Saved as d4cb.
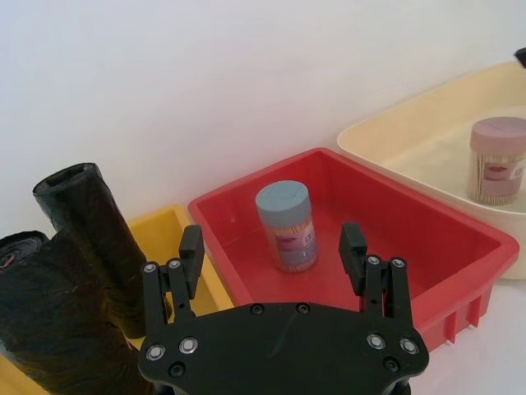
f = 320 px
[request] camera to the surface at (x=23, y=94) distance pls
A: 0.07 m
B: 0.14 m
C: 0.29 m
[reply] C
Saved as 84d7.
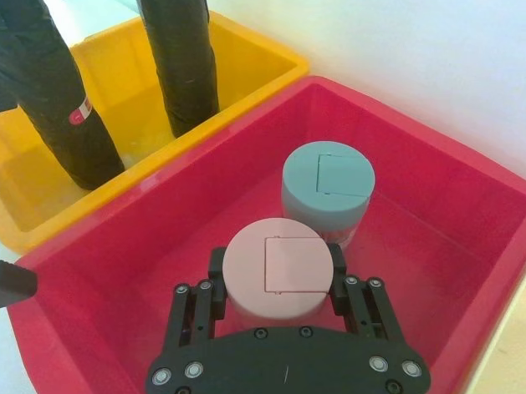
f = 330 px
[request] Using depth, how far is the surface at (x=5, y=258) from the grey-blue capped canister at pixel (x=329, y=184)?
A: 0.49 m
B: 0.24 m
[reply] B
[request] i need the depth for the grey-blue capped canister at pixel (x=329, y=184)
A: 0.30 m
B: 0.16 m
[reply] B
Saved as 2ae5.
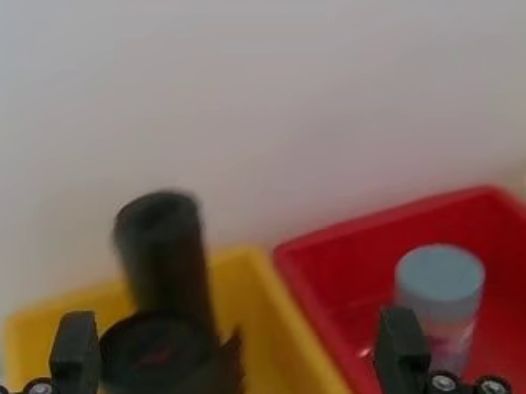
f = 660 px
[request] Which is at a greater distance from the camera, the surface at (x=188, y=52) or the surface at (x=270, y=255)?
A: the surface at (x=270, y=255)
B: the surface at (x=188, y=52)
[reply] A
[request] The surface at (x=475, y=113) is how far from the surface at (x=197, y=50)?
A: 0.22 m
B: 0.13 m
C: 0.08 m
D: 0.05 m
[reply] A
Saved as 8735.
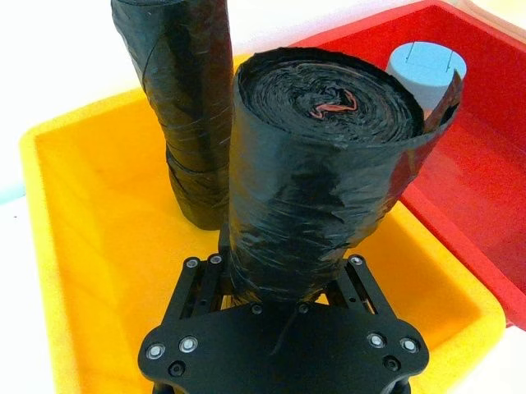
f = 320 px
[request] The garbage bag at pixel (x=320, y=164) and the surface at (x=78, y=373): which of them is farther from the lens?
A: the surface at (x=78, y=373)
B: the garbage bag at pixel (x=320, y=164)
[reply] A
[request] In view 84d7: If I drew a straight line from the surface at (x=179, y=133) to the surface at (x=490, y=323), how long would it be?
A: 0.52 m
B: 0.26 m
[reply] B
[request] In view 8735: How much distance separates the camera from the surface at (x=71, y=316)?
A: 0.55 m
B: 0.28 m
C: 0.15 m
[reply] C
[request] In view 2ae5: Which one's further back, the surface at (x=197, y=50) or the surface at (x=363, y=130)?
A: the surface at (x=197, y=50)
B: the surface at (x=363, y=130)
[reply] B
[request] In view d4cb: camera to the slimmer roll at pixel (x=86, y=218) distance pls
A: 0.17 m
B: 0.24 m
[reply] B
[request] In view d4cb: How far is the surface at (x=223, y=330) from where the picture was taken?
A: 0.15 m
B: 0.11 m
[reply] B
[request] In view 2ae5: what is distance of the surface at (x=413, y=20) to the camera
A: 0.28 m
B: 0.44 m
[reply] B
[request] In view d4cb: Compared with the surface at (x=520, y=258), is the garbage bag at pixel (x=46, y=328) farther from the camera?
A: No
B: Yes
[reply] A
